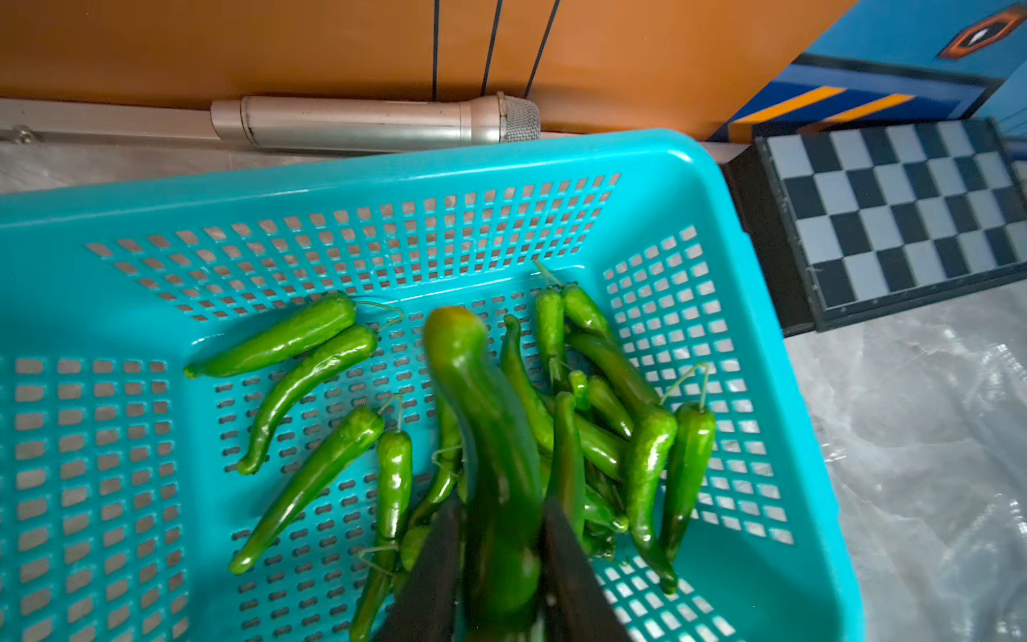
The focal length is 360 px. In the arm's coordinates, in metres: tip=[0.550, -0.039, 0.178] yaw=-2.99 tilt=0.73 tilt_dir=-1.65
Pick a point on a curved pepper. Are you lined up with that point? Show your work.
Curved pepper: pixel (326, 317)
Where the gripper would land, going straight down: (503, 519)
Error right in the image ≈ -0.081 m
Error up in the image ≈ 0.076 m
Image right, in the arm's axes = (cos(yaw), sin(yaw)) = (cos(-2.99), sin(-2.99)) = (-0.989, -0.151)
Image up, in the arm's axes = (-sin(yaw), cos(yaw)) = (0.151, -0.989)
Move = error right × image right + error up × image up = -0.081 × (-0.989, -0.151) + 0.076 × (0.151, -0.989) = (0.092, -0.063) m
Goal = tip + move = (0.550, -0.039) + (0.092, -0.063) = (0.642, -0.102) m
Length of the move = √(0.092² + (-0.063)²) = 0.112 m
Lined up (within 0.02 m)? 0.112 ≥ 0.02, so no
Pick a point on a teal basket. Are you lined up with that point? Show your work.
Teal basket: pixel (151, 270)
Where the gripper would land, going straight down: (503, 519)
Error right in the image ≈ -0.147 m
Error up in the image ≈ 0.084 m
Image right, in the arm's axes = (cos(yaw), sin(yaw)) = (cos(-2.99), sin(-2.99)) = (-0.989, -0.151)
Image up, in the arm's axes = (-sin(yaw), cos(yaw)) = (0.151, -0.989)
Move = error right × image right + error up × image up = -0.147 × (-0.989, -0.151) + 0.084 × (0.151, -0.989) = (0.158, -0.061) m
Goal = tip + move = (0.550, -0.039) + (0.158, -0.061) = (0.708, -0.100) m
Length of the move = √(0.158² + (-0.061)²) = 0.169 m
Lined up (within 0.02 m)? 0.169 ≥ 0.02, so no
